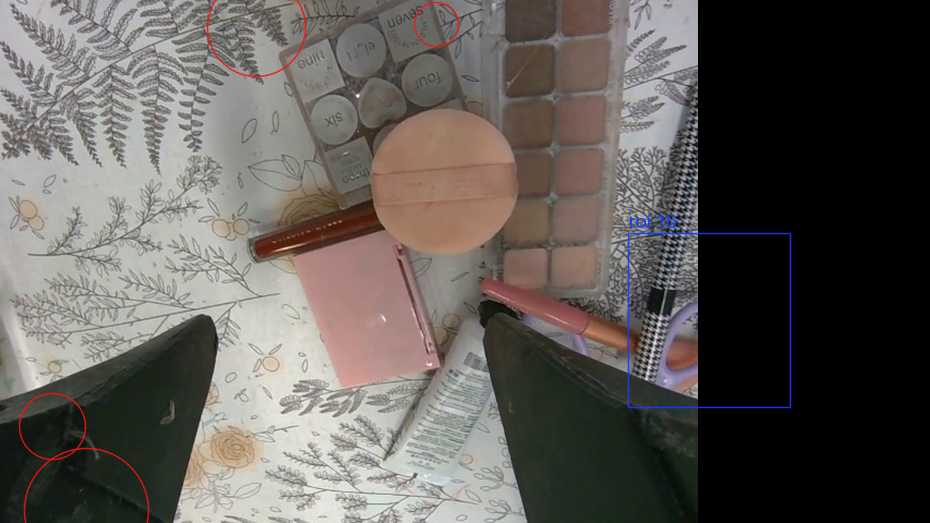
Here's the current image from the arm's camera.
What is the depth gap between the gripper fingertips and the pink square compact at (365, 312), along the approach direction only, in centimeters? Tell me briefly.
Roughly 4.6 cm ahead of the tips.
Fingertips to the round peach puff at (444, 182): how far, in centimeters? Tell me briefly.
Approximately 7.5 cm.
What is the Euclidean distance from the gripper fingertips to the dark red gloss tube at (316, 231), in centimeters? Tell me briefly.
Approximately 7.6 cm.
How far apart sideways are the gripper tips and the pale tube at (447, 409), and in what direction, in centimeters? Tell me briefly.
Maybe 4.7 cm to the right.
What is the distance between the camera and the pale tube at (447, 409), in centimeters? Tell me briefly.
Roughly 23.1 cm.
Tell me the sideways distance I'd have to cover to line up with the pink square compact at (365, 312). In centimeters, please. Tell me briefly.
Roughly 0.7 cm to the right.
